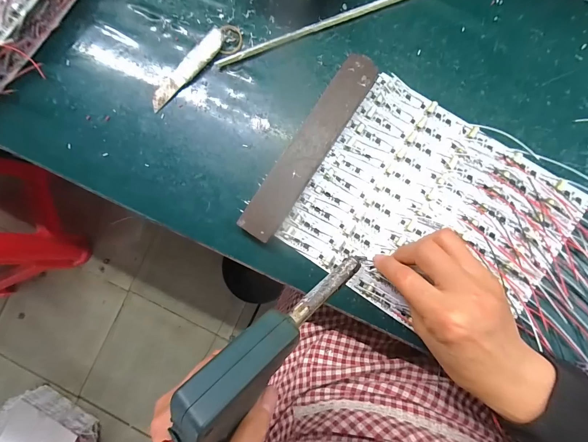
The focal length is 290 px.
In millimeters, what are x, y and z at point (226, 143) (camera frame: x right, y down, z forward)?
(-68, -79, 291)

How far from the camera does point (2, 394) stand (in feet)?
3.764

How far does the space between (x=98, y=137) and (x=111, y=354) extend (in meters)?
1.042

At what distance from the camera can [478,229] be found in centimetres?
26.9

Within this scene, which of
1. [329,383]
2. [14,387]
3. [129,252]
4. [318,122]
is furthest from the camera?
[14,387]

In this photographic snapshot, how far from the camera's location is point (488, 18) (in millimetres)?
290

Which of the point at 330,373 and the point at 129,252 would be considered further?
the point at 129,252

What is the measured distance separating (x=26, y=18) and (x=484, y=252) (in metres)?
0.504

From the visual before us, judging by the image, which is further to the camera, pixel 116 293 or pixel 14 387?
pixel 14 387

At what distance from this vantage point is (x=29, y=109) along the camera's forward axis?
289 mm

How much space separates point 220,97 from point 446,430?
405 mm

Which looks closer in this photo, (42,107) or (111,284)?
(42,107)

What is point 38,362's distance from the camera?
104.3 centimetres

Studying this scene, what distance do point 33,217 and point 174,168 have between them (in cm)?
86.3

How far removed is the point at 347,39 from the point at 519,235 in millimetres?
254

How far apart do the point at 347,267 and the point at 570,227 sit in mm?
215

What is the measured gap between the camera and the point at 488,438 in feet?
0.940

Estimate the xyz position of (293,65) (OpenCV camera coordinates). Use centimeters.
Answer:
(-0.1, -16.0, 29.5)

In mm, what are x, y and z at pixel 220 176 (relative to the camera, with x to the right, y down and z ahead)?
(-75, -45, 290)

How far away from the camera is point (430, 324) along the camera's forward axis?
0.643 ft

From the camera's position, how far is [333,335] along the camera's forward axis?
0.353 meters

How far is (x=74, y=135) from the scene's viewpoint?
0.293 meters

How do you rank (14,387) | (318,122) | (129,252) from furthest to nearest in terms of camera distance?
(14,387) > (129,252) > (318,122)
